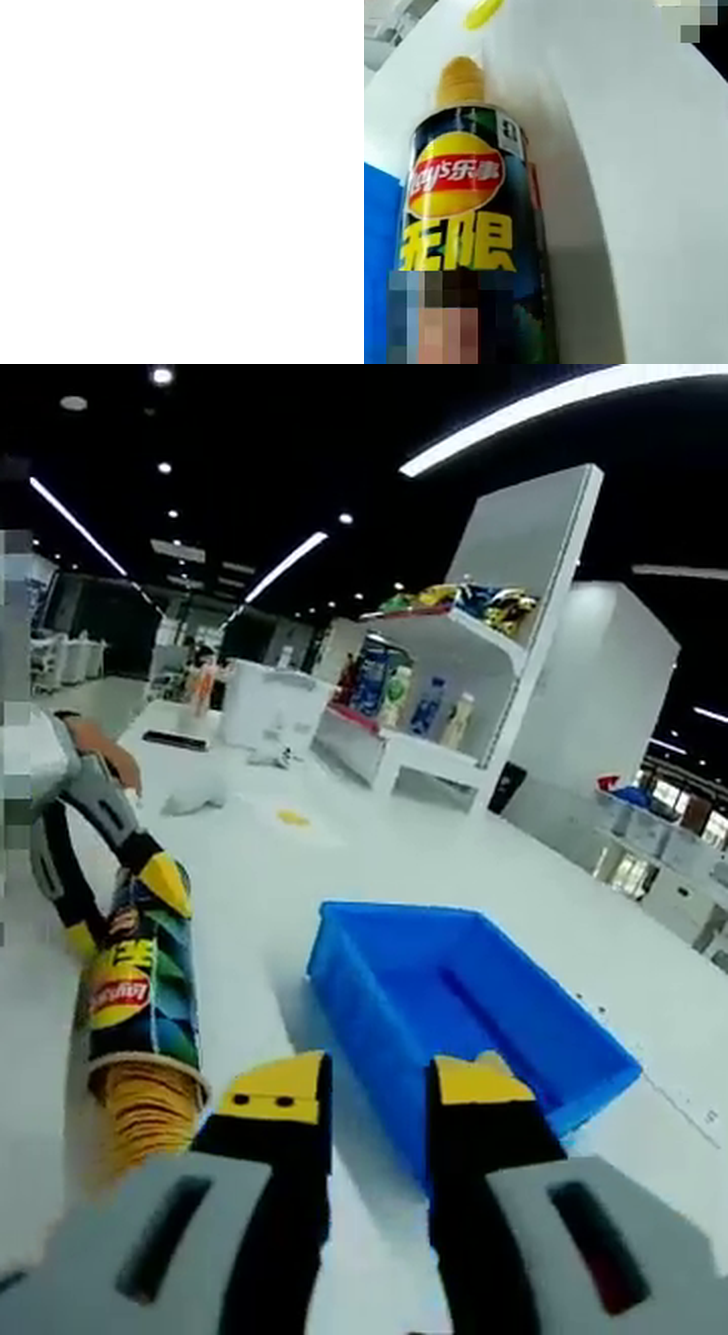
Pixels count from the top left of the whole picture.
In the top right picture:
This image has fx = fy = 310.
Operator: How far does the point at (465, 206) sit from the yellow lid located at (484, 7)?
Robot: Around 35.5 cm, point to point.
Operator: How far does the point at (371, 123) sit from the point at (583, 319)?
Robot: Around 54.9 cm, point to point.
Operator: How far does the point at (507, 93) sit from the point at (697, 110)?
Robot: Around 15.3 cm, point to point.
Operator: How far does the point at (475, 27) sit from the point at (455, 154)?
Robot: Around 30.6 cm, point to point.
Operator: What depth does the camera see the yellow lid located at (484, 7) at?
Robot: Roughly 36.8 cm from the viewpoint.
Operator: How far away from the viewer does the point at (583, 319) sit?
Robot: Estimated at 12.6 cm.
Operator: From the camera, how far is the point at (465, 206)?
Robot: Somewhere near 11.5 cm.
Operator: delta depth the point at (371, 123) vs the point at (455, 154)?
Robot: Around 38.9 cm, I think.
